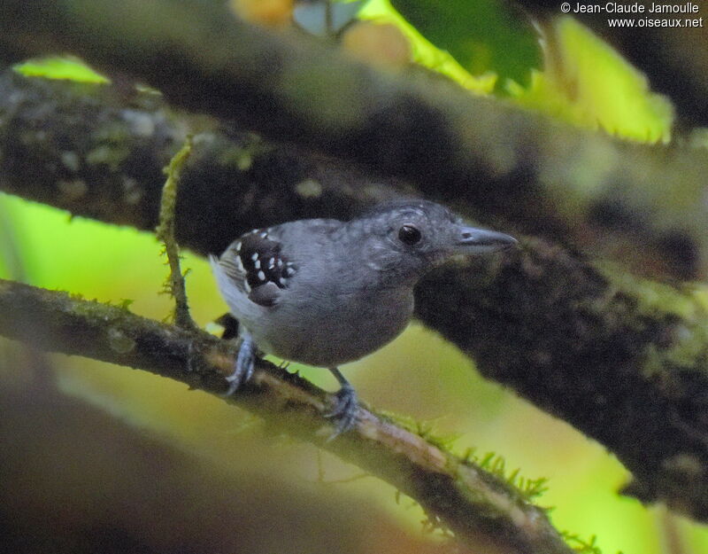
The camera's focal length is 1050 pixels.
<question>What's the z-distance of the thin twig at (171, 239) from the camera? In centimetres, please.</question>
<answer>It's 28.2 cm away.</answer>
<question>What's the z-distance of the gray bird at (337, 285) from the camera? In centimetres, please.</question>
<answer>It's 32.3 cm away.</answer>
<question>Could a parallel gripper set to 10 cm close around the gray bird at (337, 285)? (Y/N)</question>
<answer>Y</answer>
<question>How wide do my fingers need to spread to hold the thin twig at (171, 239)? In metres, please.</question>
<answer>I'd estimate 0.004 m.</answer>
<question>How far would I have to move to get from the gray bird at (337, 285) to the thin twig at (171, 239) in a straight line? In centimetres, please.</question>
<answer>approx 6.1 cm</answer>
